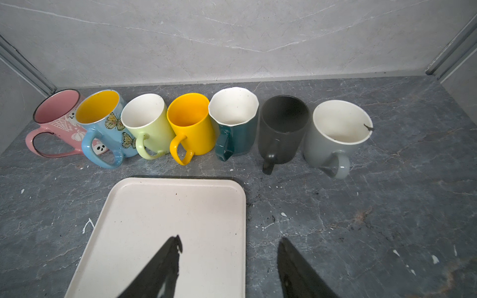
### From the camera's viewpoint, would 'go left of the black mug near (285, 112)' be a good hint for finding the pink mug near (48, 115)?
yes

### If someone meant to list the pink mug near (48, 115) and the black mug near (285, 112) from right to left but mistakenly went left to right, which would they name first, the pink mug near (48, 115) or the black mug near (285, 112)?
the pink mug

